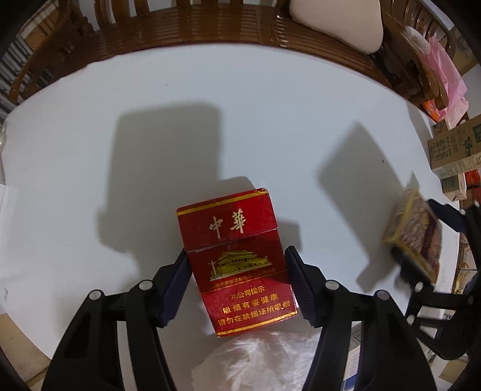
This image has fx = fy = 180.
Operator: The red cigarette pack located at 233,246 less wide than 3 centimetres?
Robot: nope
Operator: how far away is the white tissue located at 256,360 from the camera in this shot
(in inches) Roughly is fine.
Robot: 4
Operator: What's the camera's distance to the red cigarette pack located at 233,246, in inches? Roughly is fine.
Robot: 4
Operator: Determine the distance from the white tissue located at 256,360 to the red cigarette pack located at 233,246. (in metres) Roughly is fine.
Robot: 0.10
